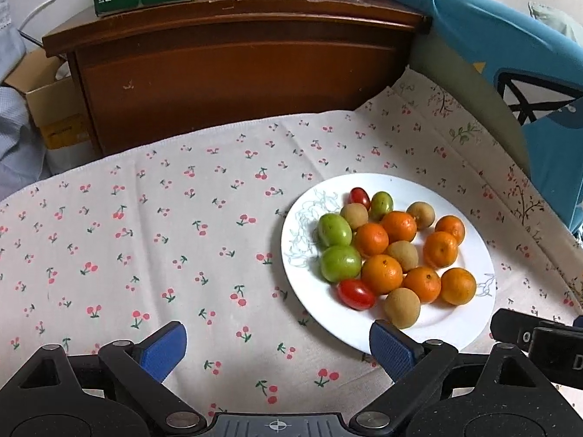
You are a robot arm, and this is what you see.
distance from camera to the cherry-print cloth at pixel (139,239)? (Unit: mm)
Estimated at 279 millimetres.
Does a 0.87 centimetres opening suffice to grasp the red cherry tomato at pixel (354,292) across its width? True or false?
false
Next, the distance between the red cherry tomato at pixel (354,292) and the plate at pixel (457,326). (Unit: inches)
3.7 inches
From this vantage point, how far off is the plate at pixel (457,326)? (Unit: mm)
I'd estimate 230 millimetres.
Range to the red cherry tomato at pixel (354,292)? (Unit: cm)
Roughly 23.5 centimetres.
